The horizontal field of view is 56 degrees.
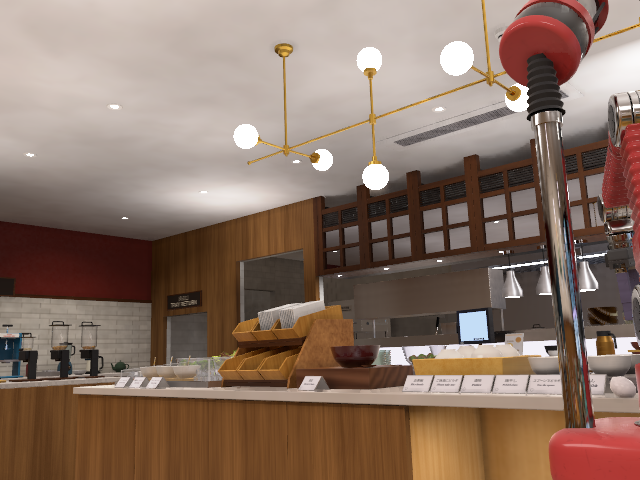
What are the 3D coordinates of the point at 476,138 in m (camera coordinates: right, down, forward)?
(1.241, -0.805, 4.781)

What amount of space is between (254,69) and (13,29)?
49.34 inches

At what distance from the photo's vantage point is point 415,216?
216.52 inches

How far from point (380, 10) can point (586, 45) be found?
1.940m

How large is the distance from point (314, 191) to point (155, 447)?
3788 mm

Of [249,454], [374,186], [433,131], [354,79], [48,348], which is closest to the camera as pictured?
[249,454]

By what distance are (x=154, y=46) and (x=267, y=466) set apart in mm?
2220

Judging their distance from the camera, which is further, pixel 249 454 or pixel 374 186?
pixel 374 186

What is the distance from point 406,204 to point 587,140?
5.293ft

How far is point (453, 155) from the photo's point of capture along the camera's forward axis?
5178mm

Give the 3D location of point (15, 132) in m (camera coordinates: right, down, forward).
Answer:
(-2.187, -0.772, 4.332)

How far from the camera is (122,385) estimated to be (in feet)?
9.803

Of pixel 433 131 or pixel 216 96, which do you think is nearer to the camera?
pixel 216 96

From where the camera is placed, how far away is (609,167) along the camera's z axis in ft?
4.558

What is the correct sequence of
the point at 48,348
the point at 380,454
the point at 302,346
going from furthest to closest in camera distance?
the point at 48,348
the point at 302,346
the point at 380,454

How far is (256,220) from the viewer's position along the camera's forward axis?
6.975 meters

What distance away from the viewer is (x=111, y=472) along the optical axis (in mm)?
2945

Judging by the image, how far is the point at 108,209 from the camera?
21.654 ft

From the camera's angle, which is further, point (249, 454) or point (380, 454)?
point (249, 454)

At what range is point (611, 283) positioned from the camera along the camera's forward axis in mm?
7303

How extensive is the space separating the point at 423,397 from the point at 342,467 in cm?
41.8

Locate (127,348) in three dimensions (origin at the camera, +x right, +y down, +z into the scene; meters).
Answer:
(-2.514, 1.417, 7.877)

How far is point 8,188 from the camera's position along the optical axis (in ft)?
18.673
